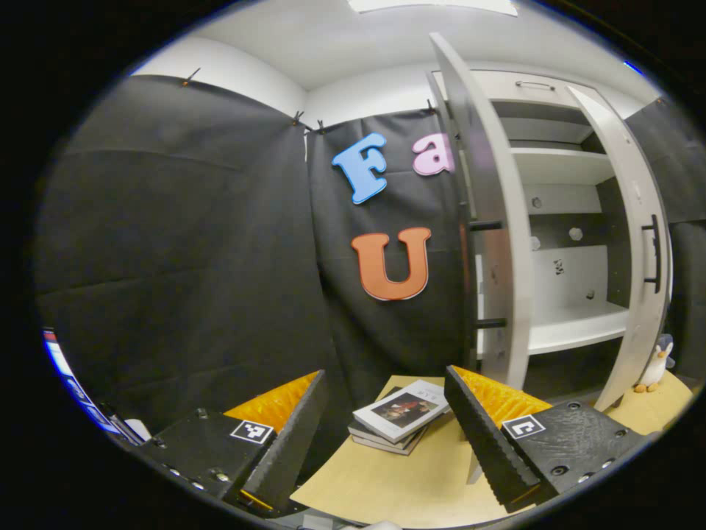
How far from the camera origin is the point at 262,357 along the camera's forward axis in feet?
2.38

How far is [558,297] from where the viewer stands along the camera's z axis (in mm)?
485

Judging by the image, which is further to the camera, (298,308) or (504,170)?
(298,308)

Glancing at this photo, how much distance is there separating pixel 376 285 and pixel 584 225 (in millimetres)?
803

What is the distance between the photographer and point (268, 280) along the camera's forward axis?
784 millimetres

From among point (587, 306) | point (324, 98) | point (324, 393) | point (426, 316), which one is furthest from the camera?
point (324, 98)

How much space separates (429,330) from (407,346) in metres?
0.12

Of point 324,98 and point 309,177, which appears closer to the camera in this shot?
point 309,177

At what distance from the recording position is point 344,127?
3.105 ft

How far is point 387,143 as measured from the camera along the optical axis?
35.19 inches

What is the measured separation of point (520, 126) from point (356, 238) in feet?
2.49

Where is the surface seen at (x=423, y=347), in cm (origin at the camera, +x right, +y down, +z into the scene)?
(28.1, 38.5, 87.2)

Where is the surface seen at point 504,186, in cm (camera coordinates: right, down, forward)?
(10.9, -6.7, 13.8)

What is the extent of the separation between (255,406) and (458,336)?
0.89 m

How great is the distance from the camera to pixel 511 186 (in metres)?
0.14

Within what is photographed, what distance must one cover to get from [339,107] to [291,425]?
1.58 meters

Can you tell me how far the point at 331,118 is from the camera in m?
1.11

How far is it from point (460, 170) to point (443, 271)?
55.3cm

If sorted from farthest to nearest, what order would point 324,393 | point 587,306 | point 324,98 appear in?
1. point 324,98
2. point 587,306
3. point 324,393

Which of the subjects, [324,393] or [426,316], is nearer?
[324,393]

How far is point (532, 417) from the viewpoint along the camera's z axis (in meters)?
0.05

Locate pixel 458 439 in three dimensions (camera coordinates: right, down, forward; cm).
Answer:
(27.5, 57.1, 44.4)

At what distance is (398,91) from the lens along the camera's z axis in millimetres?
970
